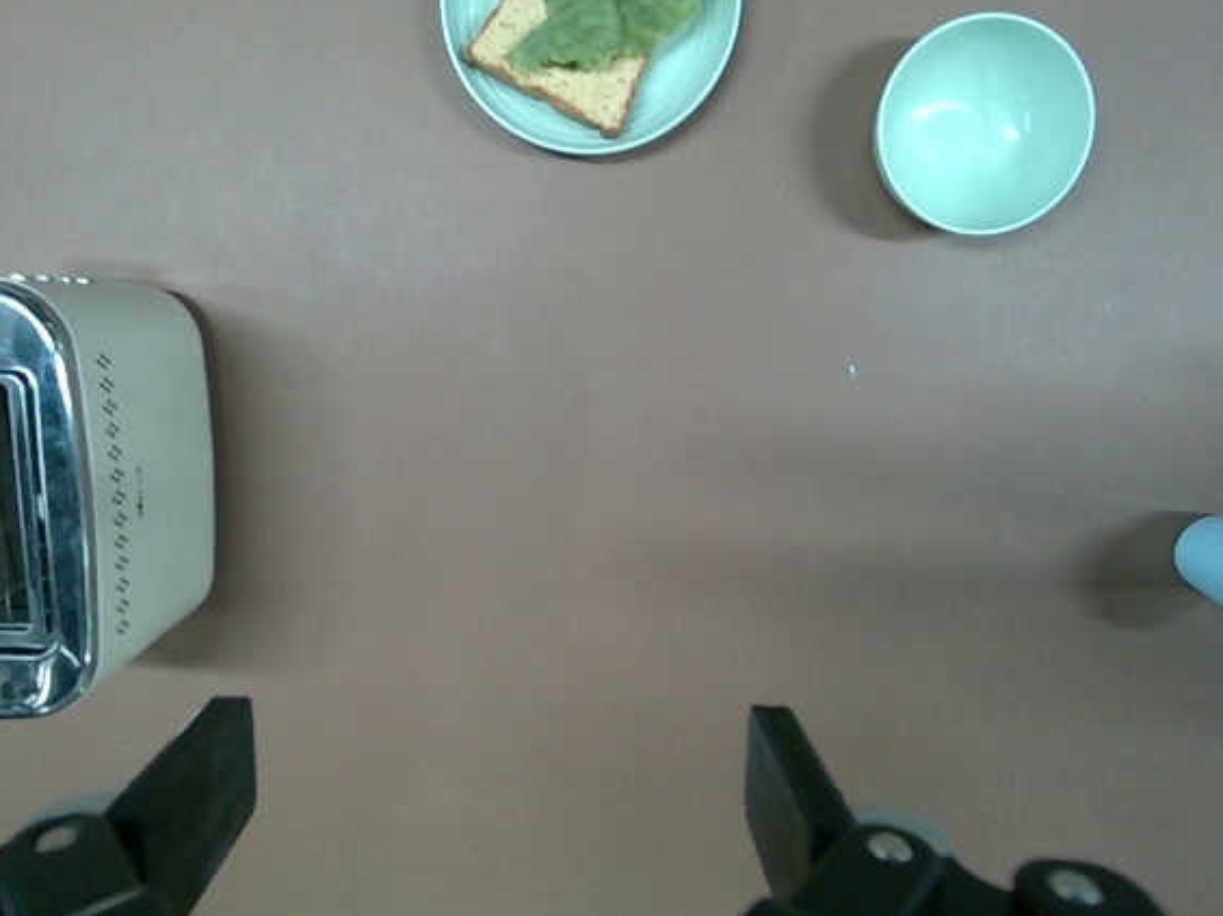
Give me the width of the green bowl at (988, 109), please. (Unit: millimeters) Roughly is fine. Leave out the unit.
131
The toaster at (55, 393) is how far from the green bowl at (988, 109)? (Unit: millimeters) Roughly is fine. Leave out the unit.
603
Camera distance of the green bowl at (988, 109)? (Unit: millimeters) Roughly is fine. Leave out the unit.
557
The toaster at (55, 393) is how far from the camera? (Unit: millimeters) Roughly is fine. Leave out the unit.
450
